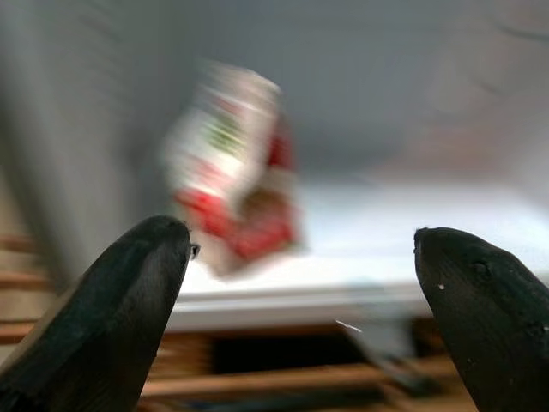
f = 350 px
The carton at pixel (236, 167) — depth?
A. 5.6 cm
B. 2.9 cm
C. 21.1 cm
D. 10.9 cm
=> C
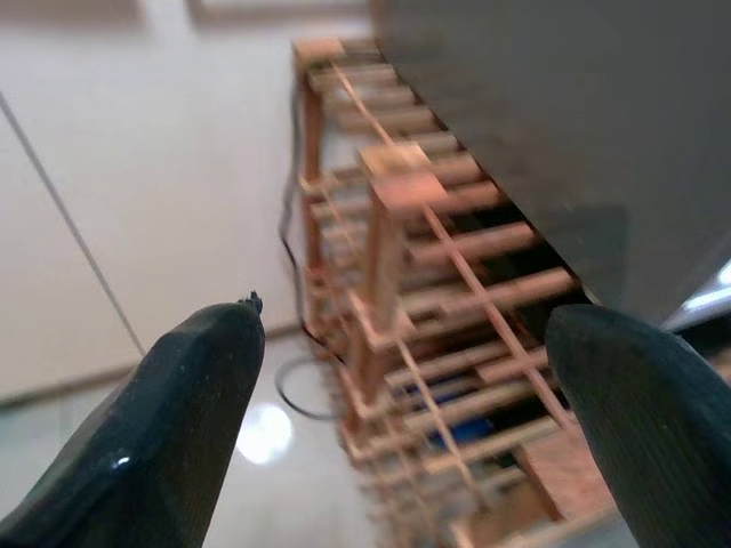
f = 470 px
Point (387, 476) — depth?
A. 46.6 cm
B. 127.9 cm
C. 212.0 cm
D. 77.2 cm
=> D
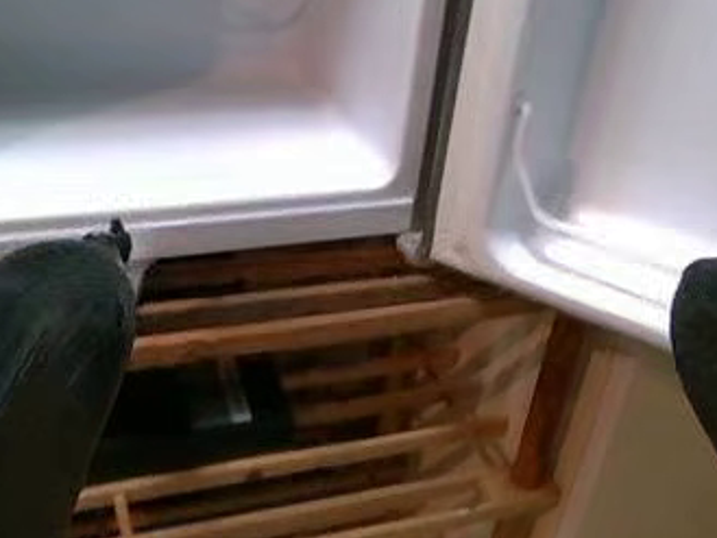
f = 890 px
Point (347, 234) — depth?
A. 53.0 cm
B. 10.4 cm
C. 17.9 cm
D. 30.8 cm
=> A
